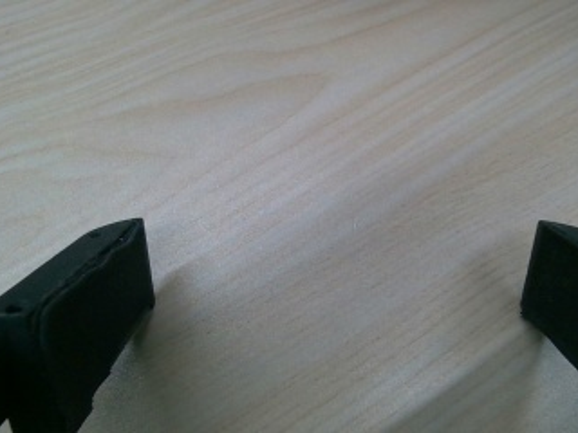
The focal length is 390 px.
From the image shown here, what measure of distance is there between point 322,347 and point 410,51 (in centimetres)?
10.4

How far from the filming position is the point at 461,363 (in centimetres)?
8.9

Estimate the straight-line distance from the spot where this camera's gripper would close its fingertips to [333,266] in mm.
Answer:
13

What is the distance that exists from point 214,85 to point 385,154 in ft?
0.198

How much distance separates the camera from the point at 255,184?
0.370ft

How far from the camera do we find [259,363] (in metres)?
0.091

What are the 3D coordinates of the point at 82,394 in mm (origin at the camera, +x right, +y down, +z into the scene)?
(-34, 29, 65)

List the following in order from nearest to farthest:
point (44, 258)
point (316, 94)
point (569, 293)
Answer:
point (569, 293) → point (44, 258) → point (316, 94)

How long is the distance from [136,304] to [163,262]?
2.2 centimetres

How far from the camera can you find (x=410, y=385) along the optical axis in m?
0.088

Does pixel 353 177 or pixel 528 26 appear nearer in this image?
pixel 353 177

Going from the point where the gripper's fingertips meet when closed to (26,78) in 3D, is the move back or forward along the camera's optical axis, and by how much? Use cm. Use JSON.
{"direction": "forward", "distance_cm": 2.1}

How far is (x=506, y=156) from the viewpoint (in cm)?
11.4

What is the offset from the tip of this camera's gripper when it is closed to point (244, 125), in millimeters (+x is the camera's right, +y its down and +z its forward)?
(-27, -36, 9)

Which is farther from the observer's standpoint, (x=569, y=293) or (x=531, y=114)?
(x=531, y=114)

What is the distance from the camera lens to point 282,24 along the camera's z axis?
142 millimetres

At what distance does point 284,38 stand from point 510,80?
0.078m

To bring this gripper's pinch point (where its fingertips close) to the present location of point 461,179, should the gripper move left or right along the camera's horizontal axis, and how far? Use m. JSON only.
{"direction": "right", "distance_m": 0.036}

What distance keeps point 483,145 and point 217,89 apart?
85mm

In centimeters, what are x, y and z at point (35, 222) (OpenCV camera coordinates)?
(-7.0, 0.2, 11.0)

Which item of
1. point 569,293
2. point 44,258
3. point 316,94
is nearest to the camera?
point 569,293

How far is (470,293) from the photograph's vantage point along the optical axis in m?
0.097

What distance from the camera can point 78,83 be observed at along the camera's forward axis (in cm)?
13.2

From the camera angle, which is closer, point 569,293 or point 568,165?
point 569,293

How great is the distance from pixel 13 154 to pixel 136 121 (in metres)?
0.037

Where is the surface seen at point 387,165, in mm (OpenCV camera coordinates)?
(29, -15, 114)

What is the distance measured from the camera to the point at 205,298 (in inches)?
3.89
